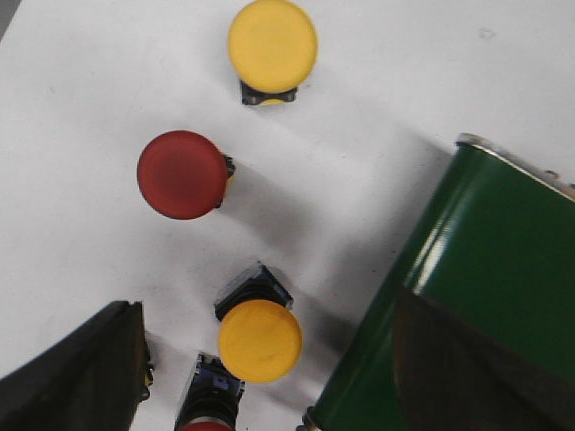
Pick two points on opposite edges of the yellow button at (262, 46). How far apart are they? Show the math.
Physical size ≈ 3.7 cm
Edges: (228, 46), (316, 46)
Size in pixels = 316 - 228 = 88 px
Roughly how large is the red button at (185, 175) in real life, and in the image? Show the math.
Physical size ≈ 3.8 cm
Edges: (137, 175), (226, 175)
Size in pixels = 226 - 137 = 89 px
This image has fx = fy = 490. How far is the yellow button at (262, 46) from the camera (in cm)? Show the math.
Distance = focal length * physical size / size in pixels = 490 * 3.7 / 88 = 20.6 cm
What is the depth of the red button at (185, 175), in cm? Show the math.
Distance = focal length * physical size / size in pixels = 490 * 3.8 / 89 = 20.9 cm
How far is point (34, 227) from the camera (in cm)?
28.2
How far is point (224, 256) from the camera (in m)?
0.292
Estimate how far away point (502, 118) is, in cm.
29.2
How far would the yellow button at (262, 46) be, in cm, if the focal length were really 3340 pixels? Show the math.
Distance = focal length * physical size / size in pixels = 3340 * 3.7 / 88 = 140.4 cm
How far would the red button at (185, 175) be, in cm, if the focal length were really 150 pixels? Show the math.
Distance = focal length * physical size / size in pixels = 150 * 3.8 / 89 = 6.4 cm
